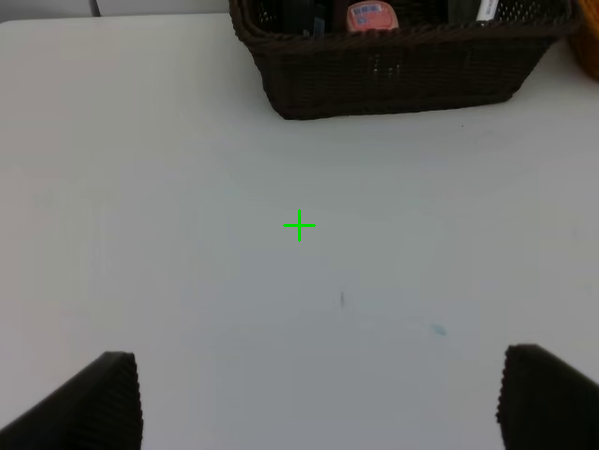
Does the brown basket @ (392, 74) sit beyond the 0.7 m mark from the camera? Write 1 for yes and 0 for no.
0
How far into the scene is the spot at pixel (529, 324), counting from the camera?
0.295 m
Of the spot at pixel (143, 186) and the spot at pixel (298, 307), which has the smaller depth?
The spot at pixel (298, 307)
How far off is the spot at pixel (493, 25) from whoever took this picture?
0.327 m
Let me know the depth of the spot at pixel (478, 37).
0.327 m
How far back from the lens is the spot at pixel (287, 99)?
0.364 m
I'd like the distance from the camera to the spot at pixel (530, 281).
0.311 m
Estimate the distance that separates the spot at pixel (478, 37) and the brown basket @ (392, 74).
0.053 m
